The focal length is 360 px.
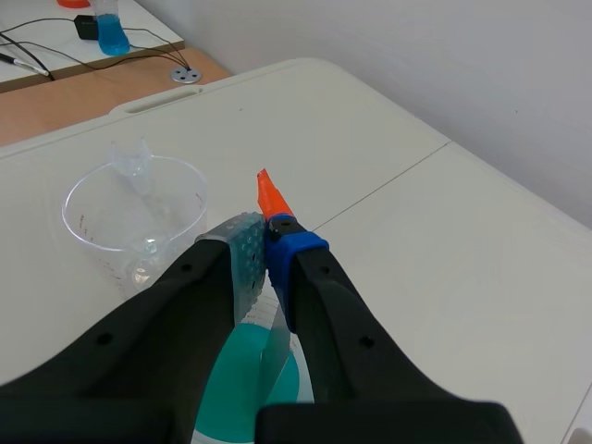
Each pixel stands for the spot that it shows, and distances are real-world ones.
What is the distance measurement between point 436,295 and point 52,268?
351mm

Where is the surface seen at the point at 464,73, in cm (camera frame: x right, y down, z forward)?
(23.5, -21.1, 51.7)

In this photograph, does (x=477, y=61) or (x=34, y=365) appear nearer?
(x=34, y=365)

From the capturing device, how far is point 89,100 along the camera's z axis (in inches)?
30.76

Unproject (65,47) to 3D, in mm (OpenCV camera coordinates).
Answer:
(-577, -422, 873)

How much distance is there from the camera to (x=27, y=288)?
0.295 m

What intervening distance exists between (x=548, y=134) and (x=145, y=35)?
3.170 feet

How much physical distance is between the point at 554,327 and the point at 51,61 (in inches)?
42.07

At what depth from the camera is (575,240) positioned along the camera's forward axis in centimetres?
43.0

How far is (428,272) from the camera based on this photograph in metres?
0.370

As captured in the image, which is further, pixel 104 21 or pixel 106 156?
pixel 104 21

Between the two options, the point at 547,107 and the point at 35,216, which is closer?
the point at 35,216

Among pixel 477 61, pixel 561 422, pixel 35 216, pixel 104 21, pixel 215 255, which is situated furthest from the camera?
pixel 104 21

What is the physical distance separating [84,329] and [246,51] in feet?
2.427

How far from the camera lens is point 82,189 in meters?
0.260

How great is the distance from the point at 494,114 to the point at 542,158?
9.0cm

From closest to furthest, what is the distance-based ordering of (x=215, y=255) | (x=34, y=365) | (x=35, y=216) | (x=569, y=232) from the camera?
(x=215, y=255), (x=34, y=365), (x=35, y=216), (x=569, y=232)

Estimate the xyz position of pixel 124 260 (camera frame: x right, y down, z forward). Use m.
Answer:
(-0.130, 0.029, 0.264)

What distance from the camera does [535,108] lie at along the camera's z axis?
474mm

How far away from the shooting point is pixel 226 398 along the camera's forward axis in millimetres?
249

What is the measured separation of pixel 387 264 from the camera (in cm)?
36.8

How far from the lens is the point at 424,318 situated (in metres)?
0.336

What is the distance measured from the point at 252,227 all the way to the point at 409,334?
0.256 m
